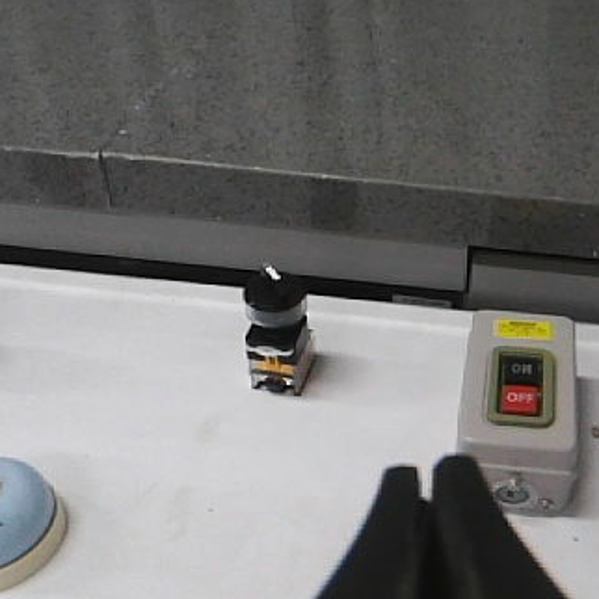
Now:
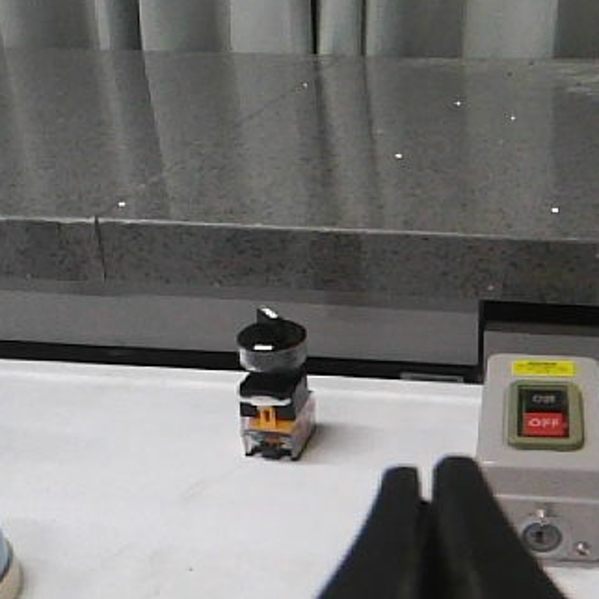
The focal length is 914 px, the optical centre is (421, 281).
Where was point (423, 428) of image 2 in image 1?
[413, 362]
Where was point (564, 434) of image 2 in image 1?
[537, 411]
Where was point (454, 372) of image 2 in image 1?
[443, 297]
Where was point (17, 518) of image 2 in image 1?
[53, 452]
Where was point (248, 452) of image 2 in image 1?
[254, 385]
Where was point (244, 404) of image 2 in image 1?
[251, 352]
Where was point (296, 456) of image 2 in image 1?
[298, 391]
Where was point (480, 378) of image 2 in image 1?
[467, 307]
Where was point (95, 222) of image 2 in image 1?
[99, 157]
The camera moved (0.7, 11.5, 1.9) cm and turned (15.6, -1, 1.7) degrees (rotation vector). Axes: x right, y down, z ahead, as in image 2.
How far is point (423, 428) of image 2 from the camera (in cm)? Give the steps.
In image 1: (413, 362)
Lens distortion: small
With the camera's turn undone = (413, 362) rotated by (-15.6, 1, -1.7) degrees = (435, 626)
Disparity in y = 626 − 428 = 198 px
Pixels from centre = 626 − 281 = 345 px
Depth = (focal length × move down − pixels from centre × move ahead) ÷ disparity = (914 × 11.5 − 345 × 1.9) ÷ 198 = (10511 − 655.5) ÷ 198 = 9855.5 ÷ 198 = 49.8 cm
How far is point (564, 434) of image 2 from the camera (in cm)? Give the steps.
In image 1: (537, 411)
Lens distortion: small
With the camera's turn undone = (537, 411) rotated by (-15.6, 1, -1.7) degrees = (571, 679)
Disparity in y = 679 − 434 = 245 px
Pixels from centre = 679 − 281 = 398 px
Depth = (focal length × move down − pixels from centre × move ahead) ÷ disparity = (914 × 11.5 − 398 × 1.9) ÷ 245 = (10511 − 756.2) ÷ 245 = 9754.8 ÷ 245 = 39.8 cm
